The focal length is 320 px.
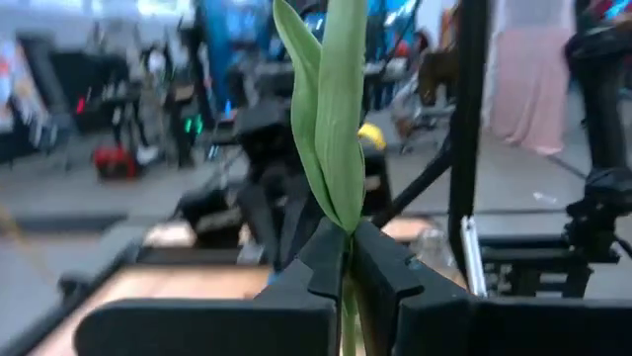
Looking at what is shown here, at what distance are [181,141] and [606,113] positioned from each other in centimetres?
404.8

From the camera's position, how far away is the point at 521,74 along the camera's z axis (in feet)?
11.46

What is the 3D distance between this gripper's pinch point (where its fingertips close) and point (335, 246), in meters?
0.03

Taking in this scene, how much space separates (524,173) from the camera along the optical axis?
295.0 centimetres

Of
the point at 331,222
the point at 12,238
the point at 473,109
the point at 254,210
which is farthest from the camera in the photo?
the point at 12,238

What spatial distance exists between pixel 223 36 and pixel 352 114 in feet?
4.00

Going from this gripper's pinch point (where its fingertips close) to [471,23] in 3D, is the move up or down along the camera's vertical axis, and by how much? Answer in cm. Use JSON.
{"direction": "up", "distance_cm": 24.7}

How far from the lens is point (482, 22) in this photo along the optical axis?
454 mm

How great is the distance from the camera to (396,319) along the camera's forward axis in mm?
62

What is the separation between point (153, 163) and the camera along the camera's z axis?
13.537ft

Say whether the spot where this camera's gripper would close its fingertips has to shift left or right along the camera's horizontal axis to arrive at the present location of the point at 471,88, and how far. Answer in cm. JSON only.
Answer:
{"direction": "right", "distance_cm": 22.5}

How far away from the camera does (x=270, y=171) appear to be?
0.29 metres

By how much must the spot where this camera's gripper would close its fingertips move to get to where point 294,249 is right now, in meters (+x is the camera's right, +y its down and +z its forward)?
(-0.028, 0.031, 0.124)

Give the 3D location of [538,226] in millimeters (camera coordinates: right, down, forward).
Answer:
(1498, 312, 2157)

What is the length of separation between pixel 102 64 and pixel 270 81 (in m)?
4.76

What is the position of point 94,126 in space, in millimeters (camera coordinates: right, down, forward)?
(-3245, -793, 4578)

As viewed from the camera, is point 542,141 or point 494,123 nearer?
point 542,141

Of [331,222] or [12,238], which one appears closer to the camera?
[331,222]

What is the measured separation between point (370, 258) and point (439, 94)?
370.8cm

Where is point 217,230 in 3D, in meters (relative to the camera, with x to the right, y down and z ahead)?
(-0.096, 0.047, 0.305)

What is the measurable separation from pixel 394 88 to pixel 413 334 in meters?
3.79

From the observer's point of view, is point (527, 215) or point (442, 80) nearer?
point (527, 215)

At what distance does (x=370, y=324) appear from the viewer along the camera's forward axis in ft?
0.27

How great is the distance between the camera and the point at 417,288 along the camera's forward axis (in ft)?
0.20

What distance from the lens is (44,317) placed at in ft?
1.91

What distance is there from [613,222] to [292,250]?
61.8 cm

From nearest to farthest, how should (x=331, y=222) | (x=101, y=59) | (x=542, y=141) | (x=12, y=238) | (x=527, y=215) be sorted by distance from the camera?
(x=331, y=222), (x=527, y=215), (x=12, y=238), (x=542, y=141), (x=101, y=59)
